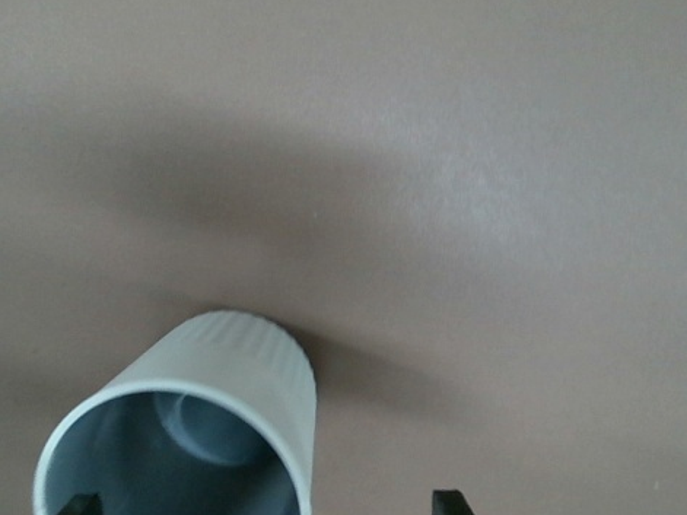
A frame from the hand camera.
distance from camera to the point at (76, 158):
0.23 m
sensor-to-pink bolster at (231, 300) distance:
not found
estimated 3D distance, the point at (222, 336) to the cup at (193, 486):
0.07 m
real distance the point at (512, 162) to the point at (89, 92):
0.17 m
